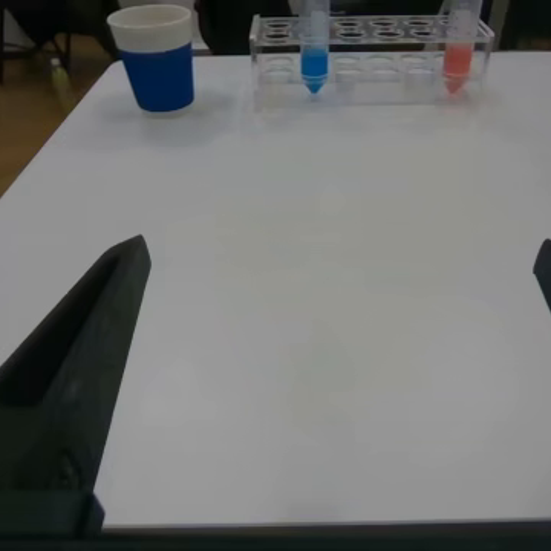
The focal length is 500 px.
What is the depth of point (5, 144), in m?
1.99
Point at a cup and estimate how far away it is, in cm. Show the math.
Position in the image: (150, 28)
Endpoints: (122, 59), (191, 58)
Size in the image = sqrt((191 - 122)^2 + (59 - 58)^2) = 69 px
Real size: about 6.4 cm
Depth = focal length * real size / size in the image = 500 * 6.4 / 69 = 46.4 cm
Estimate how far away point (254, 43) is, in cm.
48.7
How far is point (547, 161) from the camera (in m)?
0.43
